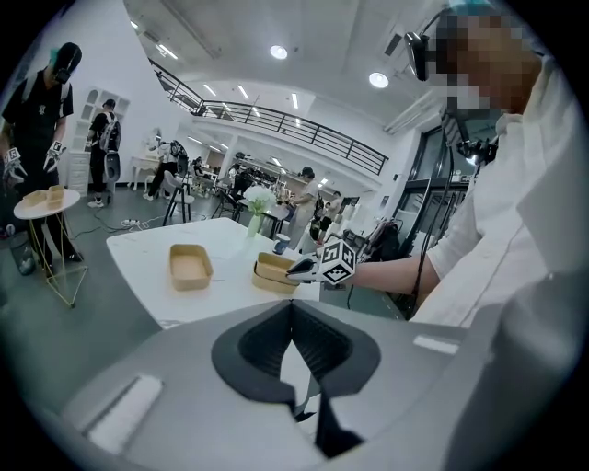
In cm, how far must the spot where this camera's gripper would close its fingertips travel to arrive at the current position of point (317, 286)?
48.8

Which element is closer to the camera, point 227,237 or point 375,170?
point 227,237

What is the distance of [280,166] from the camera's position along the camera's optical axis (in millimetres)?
4897

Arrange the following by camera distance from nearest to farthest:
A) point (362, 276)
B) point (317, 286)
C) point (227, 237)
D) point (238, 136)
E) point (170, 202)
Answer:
point (362, 276)
point (317, 286)
point (227, 237)
point (170, 202)
point (238, 136)

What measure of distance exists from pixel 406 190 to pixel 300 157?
3299 mm

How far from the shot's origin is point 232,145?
164.04 inches

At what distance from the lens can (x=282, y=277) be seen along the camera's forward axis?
424 mm

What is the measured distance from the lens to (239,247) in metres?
0.608

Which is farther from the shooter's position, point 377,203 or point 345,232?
point 345,232

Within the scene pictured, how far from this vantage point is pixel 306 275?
1.231 ft

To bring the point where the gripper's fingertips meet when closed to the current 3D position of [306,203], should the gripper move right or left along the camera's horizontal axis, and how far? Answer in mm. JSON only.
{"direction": "right", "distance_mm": 210}

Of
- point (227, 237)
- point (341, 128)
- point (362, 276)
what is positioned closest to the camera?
point (362, 276)

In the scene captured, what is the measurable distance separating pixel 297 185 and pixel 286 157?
1049 millimetres

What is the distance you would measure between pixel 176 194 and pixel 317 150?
3.867 metres

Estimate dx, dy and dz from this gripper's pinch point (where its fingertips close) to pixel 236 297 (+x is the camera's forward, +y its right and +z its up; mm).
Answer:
(241, -161, -125)

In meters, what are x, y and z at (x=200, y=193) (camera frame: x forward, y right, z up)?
(4.006, -3.021, 1.312)

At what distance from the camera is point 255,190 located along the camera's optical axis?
25.79 inches

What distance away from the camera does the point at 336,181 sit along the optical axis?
15.275 ft

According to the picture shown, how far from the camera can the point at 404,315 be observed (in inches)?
73.70

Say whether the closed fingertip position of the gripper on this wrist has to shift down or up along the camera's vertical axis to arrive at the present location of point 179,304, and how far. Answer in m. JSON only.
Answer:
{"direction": "down", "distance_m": 0.110}

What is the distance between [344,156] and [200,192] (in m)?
4.845

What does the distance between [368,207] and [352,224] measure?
2.536 feet

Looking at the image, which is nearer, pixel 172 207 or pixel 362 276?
pixel 362 276

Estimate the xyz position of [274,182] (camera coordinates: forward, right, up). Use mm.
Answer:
(4557, -590, 1735)

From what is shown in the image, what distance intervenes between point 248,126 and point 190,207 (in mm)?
3291

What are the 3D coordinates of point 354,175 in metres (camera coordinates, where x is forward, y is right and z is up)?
(3.992, 1.982, 1.843)

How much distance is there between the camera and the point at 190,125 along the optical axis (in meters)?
3.561
